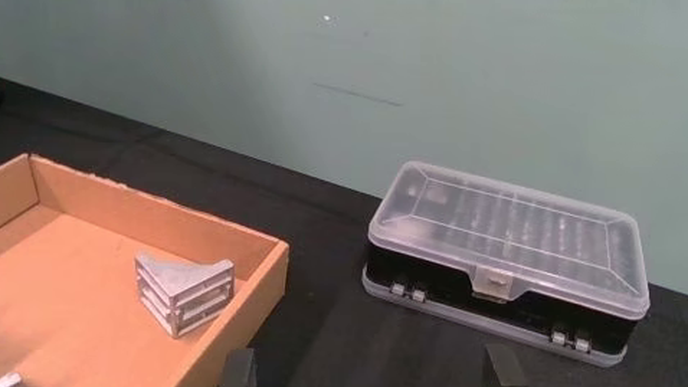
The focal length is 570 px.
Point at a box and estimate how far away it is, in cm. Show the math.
Location: (516, 262)
Edges: (374, 217), (648, 300)
Size in pixels = √((648 − 374)² + (300 − 217)²) = 286 px
Actual size ≈ 15.5 cm
Depth = focal length × actual size / size in pixels = 570 × 15.5 / 286 = 30.9 cm
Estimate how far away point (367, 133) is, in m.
0.737
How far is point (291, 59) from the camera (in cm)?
73.5
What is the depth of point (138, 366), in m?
0.292
